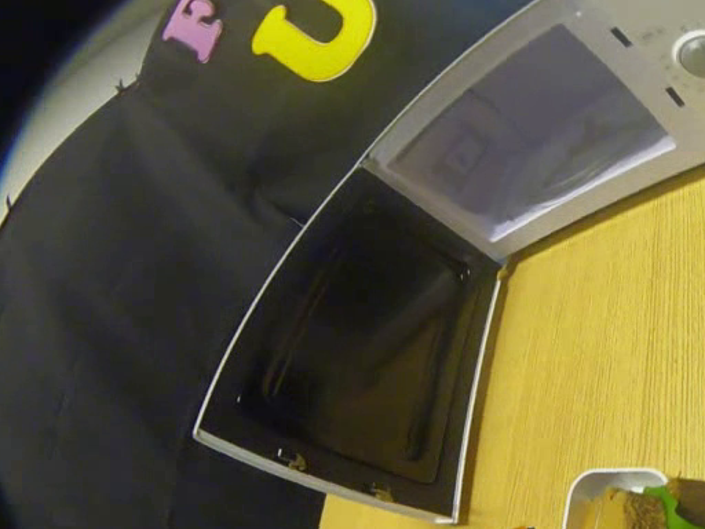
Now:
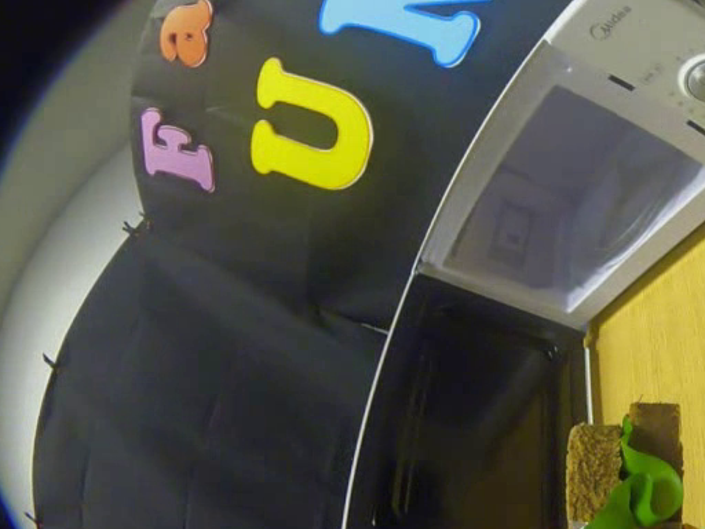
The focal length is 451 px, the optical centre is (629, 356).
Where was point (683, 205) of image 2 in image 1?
[634, 166]
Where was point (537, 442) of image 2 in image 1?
[423, 366]
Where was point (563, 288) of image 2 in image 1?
[494, 218]
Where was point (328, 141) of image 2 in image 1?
[328, 35]
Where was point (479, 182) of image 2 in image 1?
[451, 98]
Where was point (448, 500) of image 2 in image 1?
[322, 401]
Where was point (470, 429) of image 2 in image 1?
[362, 334]
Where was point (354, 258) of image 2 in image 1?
[304, 154]
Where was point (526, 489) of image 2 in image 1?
[400, 406]
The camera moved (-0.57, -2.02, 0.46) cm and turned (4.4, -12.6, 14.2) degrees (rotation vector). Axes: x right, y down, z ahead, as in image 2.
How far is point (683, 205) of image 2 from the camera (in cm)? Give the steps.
Match in image 1: (634, 166)
Lens distortion: too large to triangulate
Estimated depth ≈ 39.4 cm
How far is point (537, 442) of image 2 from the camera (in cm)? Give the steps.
Match in image 1: (423, 366)
Lens distortion: too large to triangulate
Estimated depth ≈ 41.8 cm
